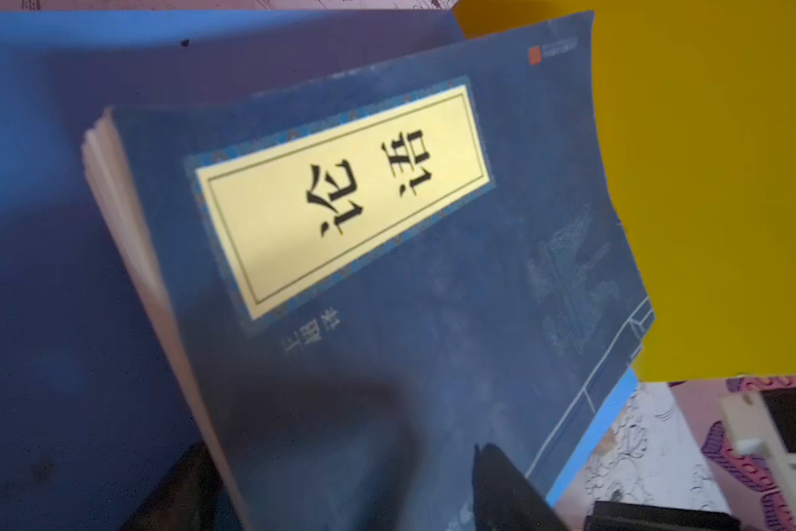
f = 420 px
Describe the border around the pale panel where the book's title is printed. The pale panel has a thin dark line inside its edge and a patterned blue border around it.
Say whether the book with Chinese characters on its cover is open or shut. The book is shut.
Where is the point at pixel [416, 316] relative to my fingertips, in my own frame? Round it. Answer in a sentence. The three-part move needed to put the fingertips on the point at pixel [416, 316] is 1 in right, 1 in up and 1 in forward.
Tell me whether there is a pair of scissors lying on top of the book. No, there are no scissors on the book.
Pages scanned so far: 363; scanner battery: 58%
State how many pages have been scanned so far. 363 pages
